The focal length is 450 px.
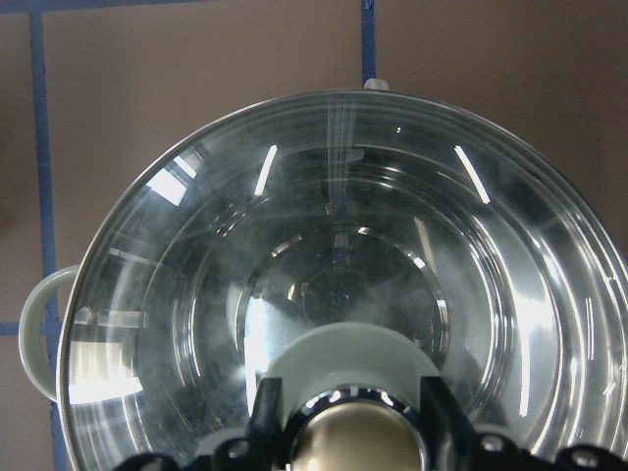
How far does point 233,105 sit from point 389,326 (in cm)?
18.9

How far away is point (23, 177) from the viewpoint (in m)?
0.334

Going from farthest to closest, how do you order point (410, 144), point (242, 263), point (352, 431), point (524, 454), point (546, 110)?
point (546, 110) > point (242, 263) > point (410, 144) > point (352, 431) > point (524, 454)

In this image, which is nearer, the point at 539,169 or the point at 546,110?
the point at 539,169

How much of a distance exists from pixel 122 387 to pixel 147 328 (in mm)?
29

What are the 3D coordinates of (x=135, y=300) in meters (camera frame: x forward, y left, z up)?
(0.215, 0.087, -0.032)

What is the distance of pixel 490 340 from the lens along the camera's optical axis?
24.3 centimetres

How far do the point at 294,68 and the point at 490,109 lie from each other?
0.463 feet

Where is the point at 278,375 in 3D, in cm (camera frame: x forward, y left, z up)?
(15.0, 1.4, -4.7)

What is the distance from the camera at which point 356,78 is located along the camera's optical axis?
32.2 cm

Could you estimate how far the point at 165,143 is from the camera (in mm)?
329

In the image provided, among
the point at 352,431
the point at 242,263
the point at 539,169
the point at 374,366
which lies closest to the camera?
the point at 352,431

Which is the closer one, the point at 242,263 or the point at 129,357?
the point at 129,357

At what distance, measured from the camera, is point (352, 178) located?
231mm

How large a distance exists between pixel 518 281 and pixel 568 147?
0.490ft

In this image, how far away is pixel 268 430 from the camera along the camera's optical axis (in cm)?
11.8

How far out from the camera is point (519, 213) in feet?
0.672

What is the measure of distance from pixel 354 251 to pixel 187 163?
0.107 metres

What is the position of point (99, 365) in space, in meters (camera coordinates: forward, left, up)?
(0.199, 0.097, -0.059)

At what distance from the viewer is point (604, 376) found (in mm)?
190

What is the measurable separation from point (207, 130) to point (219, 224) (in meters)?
0.059

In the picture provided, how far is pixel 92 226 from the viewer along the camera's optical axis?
33.3 cm

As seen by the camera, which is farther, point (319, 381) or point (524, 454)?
point (319, 381)
